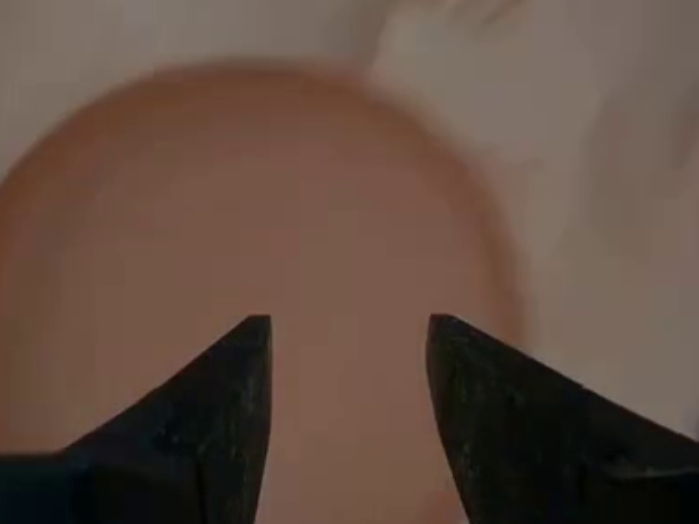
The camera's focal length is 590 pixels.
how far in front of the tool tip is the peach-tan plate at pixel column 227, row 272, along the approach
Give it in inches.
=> 3.7 in.
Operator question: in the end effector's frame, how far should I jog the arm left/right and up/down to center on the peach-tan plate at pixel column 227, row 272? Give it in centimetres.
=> Left 3.7 cm, down 2.6 cm.
